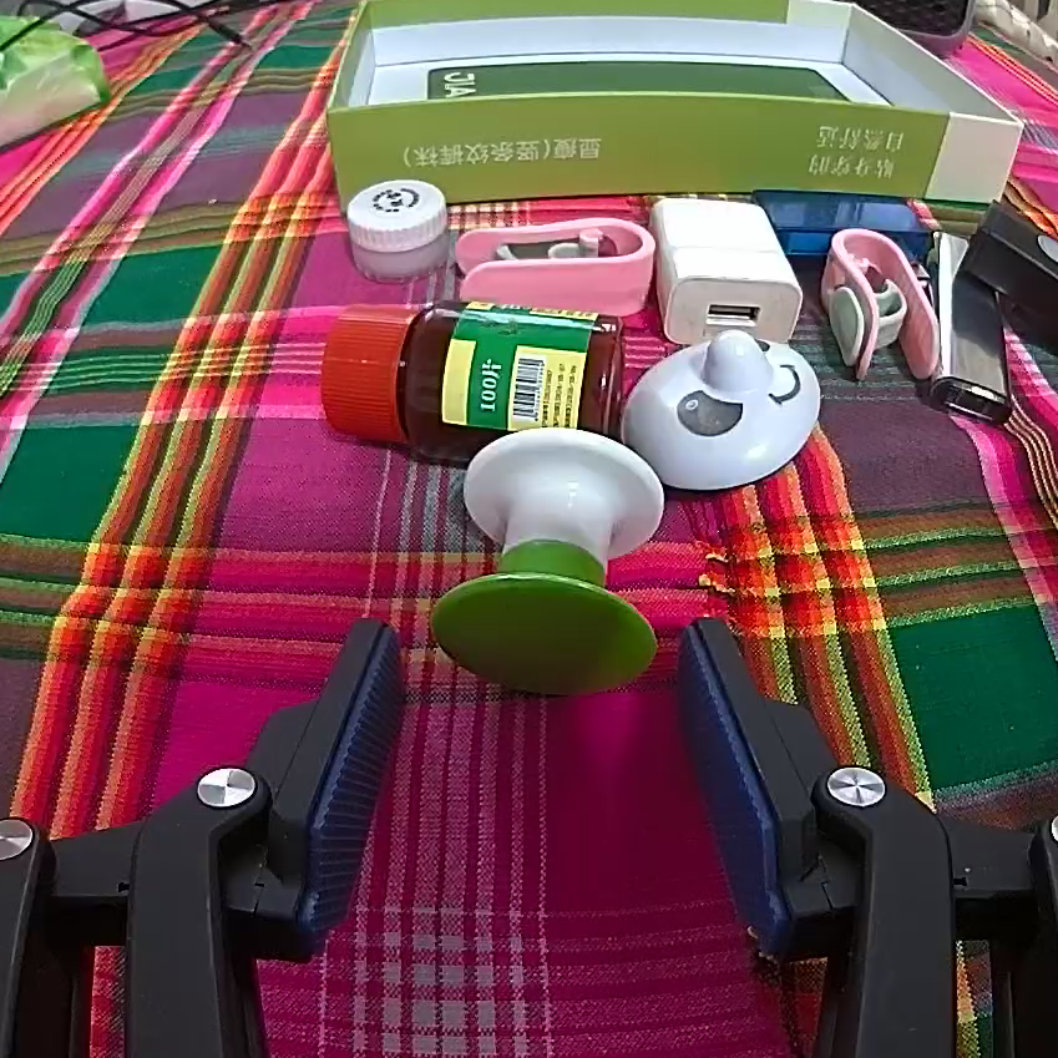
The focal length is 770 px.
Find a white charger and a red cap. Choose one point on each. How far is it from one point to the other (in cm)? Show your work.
White charger: pixel (722, 268), depth ≈ 17.2 cm
Red cap: pixel (368, 335), depth ≈ 14.2 cm
Gap in the image plane ≈ 7.8 cm
Depth gap = 17.2 - 14.2 = 3.0 cm
Total distance = √(gap in the image plane² + depth gap²) = √(7.8² + 3.0²) = 8.4 cm
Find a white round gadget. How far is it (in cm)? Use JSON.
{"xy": [722, 414], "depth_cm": 13.9}
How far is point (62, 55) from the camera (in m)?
0.29
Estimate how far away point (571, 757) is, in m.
0.11
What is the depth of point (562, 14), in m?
0.31
